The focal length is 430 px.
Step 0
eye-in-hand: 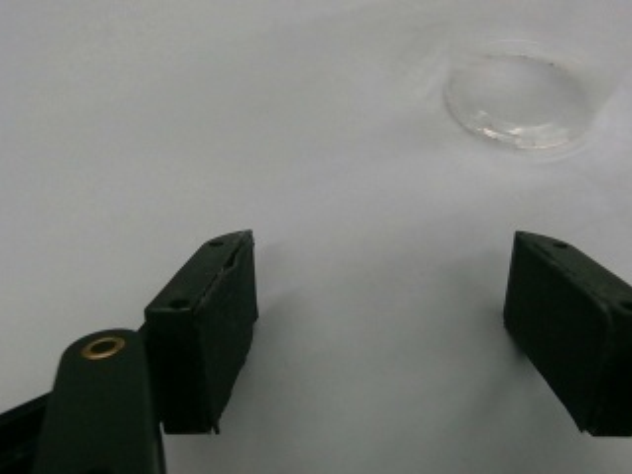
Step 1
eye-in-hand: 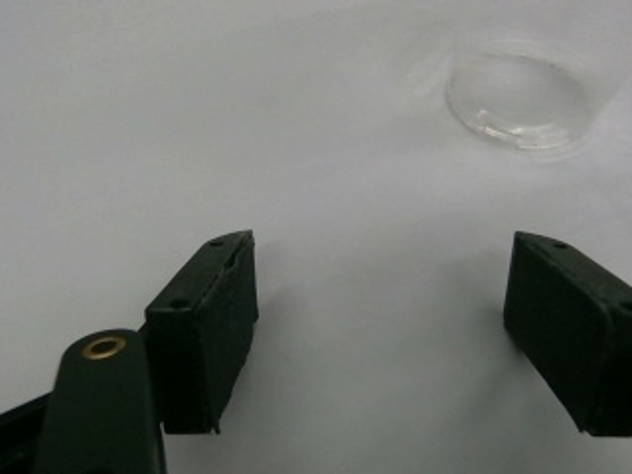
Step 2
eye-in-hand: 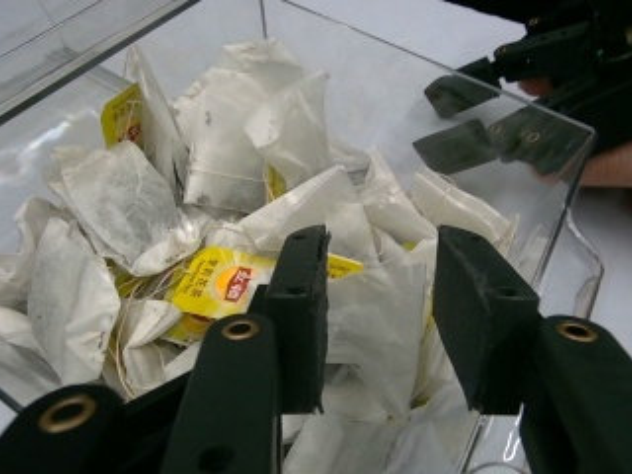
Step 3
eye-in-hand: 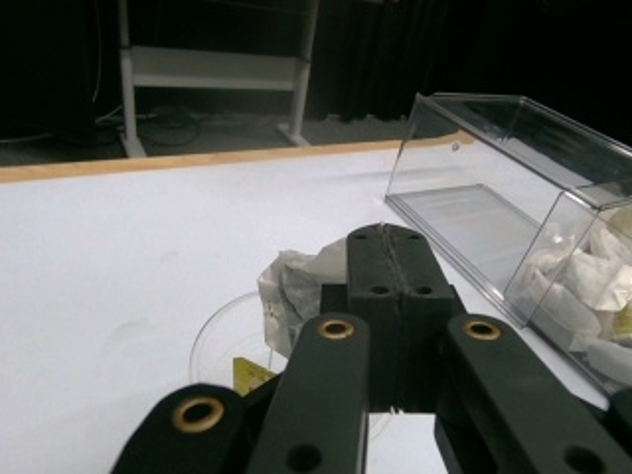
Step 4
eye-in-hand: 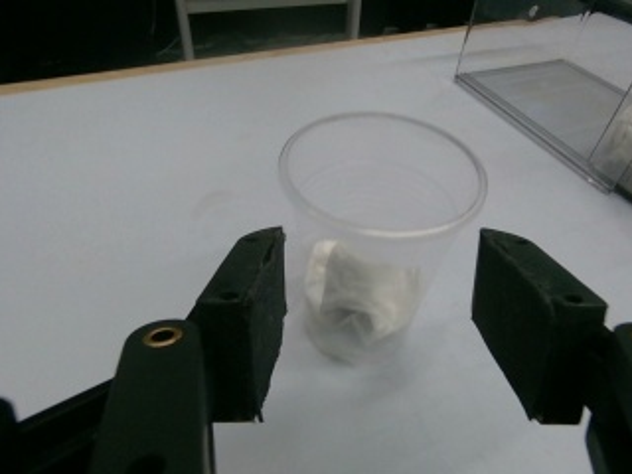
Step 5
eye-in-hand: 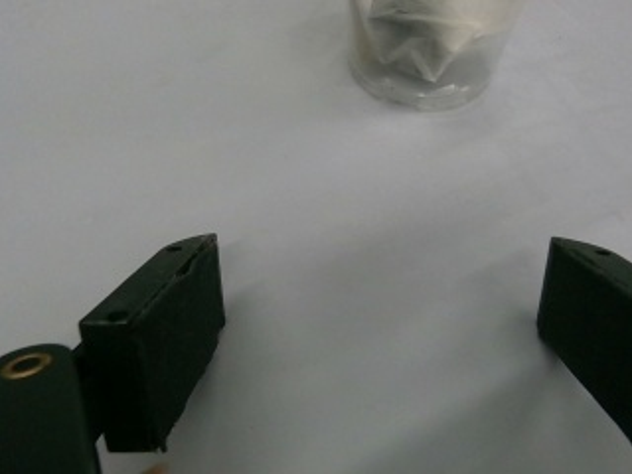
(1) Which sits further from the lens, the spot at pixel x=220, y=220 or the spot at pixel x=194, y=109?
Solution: The spot at pixel x=194, y=109.
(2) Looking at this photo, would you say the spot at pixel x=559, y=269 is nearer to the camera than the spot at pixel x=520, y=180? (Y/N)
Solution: Y.
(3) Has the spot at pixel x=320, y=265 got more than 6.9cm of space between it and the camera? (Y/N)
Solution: Y.
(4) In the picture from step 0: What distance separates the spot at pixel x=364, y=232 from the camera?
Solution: Approximately 12.4cm.
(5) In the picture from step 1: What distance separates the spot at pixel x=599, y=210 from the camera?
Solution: Approximately 12.1cm.
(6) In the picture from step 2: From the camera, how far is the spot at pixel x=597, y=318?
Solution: Approximately 20.0cm.
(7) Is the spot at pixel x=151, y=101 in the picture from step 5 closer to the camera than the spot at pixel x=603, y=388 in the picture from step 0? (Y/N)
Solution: N.
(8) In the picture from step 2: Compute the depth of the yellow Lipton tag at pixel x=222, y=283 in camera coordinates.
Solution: Approximately 14.4cm.
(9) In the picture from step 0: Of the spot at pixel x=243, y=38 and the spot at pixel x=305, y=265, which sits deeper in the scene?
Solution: The spot at pixel x=243, y=38.
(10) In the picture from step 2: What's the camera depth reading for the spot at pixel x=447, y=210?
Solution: Approximately 15.6cm.
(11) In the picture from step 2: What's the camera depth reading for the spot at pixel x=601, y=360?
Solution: Approximately 6.0cm.
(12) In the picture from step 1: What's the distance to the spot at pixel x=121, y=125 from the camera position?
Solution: Approximately 15.3cm.
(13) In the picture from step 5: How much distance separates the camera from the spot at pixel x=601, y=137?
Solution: Approximately 13.1cm.
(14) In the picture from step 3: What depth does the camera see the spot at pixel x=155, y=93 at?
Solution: Approximately 204.3cm.
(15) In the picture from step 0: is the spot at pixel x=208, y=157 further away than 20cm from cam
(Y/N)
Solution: N.
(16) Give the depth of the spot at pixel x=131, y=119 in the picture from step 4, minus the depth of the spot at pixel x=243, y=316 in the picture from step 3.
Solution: 17.4cm.
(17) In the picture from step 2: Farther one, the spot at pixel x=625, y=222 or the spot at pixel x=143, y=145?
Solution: The spot at pixel x=625, y=222.
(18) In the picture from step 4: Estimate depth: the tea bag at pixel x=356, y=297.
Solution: Approximately 15.7cm.
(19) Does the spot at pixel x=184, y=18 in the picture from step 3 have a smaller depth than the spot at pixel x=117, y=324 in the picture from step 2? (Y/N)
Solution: N.
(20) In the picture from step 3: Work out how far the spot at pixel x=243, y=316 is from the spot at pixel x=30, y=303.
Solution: Approximately 17.5cm.
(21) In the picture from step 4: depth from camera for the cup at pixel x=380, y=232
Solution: Approximately 12.8cm.
